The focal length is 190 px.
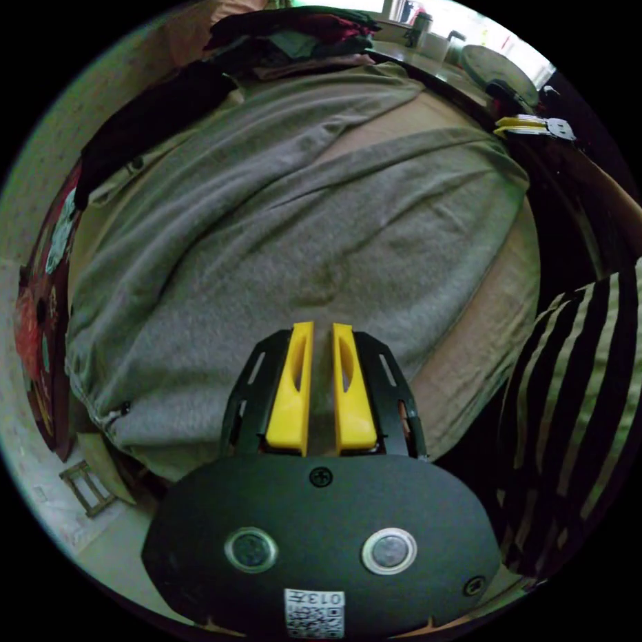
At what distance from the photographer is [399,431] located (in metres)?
0.061

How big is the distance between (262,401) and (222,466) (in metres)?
0.031

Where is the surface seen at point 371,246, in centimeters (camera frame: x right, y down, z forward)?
(4.3, -6.5, 15.7)

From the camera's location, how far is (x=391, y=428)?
0.062m

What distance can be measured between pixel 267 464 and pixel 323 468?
0.017 metres

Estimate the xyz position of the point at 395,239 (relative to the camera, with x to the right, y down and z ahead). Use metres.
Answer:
(0.067, -0.074, 0.158)

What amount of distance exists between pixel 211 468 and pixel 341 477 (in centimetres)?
4.0

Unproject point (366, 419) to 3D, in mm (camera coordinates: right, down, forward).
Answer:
(17, 38, 67)

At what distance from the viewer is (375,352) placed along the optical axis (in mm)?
98

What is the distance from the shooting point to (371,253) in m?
0.157

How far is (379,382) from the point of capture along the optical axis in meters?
0.081

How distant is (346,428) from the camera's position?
0.065 meters

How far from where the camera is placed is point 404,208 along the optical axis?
0.158m

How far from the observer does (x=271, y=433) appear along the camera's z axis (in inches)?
2.44

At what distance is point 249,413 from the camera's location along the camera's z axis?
68 millimetres
